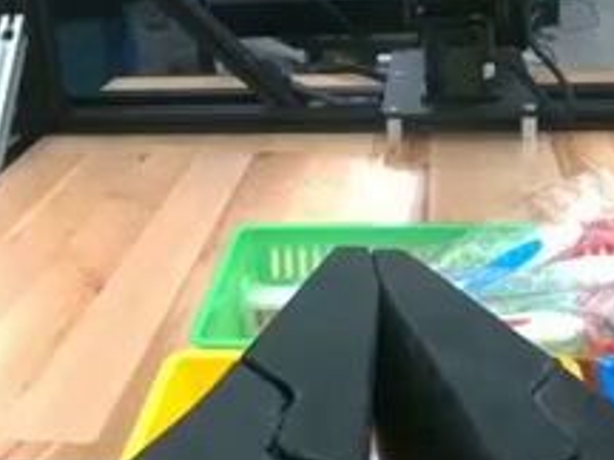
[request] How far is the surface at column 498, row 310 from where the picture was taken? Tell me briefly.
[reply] Maybe 14.4 inches.
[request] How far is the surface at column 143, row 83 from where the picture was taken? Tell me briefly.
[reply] Maybe 34.6 inches.
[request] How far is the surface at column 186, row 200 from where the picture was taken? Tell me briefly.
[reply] Maybe 25.7 inches.
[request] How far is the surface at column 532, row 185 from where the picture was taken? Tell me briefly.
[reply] Maybe 25.2 inches.
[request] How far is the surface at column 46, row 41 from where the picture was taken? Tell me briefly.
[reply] Maybe 30.4 inches.
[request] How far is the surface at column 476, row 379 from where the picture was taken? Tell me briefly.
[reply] Maybe 2.9 inches.
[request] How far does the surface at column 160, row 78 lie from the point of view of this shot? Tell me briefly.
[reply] That's 35.6 inches.
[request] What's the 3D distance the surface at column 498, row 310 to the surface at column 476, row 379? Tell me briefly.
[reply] roughly 11.8 inches
